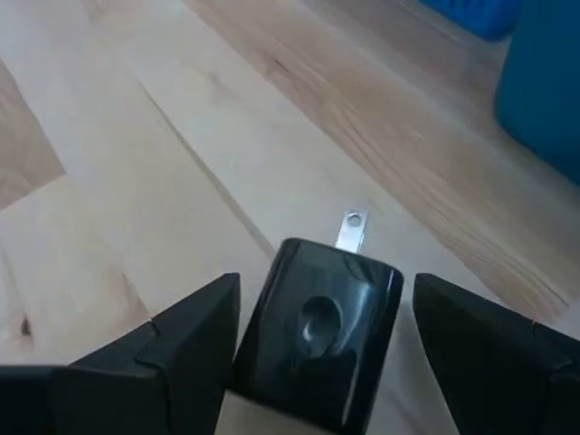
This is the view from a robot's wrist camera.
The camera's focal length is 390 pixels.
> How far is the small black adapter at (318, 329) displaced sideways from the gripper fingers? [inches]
0.2 inches left
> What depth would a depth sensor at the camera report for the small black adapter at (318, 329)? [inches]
3.3 inches
